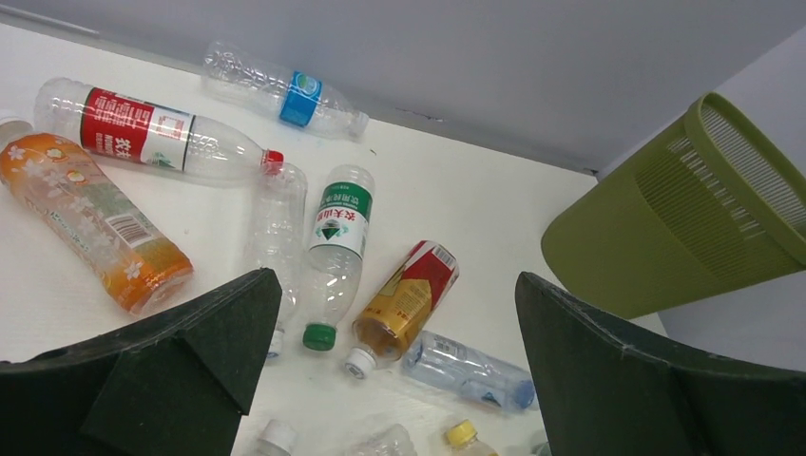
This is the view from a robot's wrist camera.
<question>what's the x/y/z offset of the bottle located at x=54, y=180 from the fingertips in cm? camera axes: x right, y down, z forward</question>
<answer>(-29.0, -6.0, 19.0)</answer>
